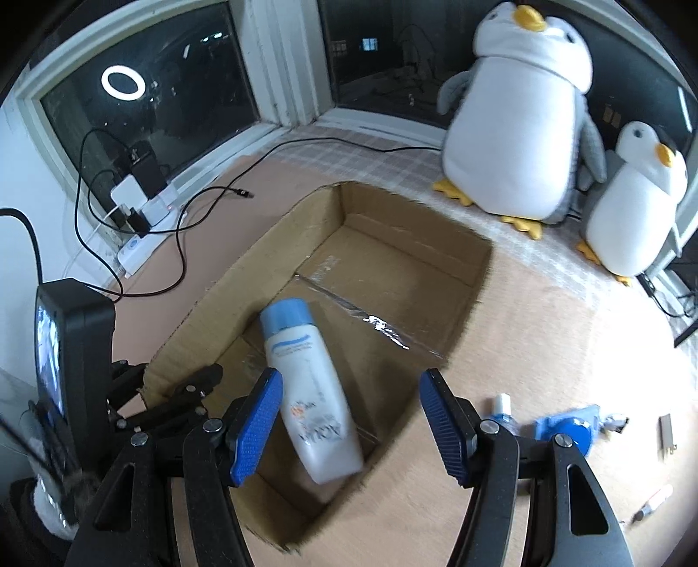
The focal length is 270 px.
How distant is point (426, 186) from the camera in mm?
327

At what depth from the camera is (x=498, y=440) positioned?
6.4cm

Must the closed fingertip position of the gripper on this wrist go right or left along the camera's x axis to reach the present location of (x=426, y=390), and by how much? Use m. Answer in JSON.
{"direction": "right", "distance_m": 0.031}

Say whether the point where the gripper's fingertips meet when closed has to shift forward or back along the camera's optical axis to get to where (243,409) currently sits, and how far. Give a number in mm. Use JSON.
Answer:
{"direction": "back", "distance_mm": 46}

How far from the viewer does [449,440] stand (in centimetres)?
7.5

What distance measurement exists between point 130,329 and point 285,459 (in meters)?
0.257

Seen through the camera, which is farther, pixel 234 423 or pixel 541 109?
pixel 541 109

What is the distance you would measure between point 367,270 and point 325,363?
105 mm

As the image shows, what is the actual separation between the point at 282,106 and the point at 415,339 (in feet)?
1.674

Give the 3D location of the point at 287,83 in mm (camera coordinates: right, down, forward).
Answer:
(-121, -425, 384)

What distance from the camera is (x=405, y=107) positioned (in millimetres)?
382

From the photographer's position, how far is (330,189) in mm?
247

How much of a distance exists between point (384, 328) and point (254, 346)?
116 millimetres

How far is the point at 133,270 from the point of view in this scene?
0.300m

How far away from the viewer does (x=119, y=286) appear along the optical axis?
0.959 ft

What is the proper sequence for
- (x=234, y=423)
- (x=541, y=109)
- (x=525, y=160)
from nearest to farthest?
1. (x=234, y=423)
2. (x=541, y=109)
3. (x=525, y=160)

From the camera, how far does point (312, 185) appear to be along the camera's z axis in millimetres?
345

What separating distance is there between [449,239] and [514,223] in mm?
139

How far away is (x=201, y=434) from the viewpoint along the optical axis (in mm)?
66

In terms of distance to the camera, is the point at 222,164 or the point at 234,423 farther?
the point at 222,164

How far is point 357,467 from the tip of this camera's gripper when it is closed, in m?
0.075

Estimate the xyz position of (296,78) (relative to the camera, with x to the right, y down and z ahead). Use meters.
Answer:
(-0.102, -0.426, 0.374)

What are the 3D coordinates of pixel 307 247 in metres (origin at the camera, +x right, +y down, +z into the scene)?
(-0.042, -0.055, 0.263)

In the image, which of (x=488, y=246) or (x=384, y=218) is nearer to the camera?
(x=488, y=246)

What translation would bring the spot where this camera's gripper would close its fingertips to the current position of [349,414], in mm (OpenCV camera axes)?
(-2, 40, 45)

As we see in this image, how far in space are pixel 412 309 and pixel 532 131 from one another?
8.83 inches

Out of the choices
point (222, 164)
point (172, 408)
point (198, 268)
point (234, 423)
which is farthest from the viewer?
point (222, 164)
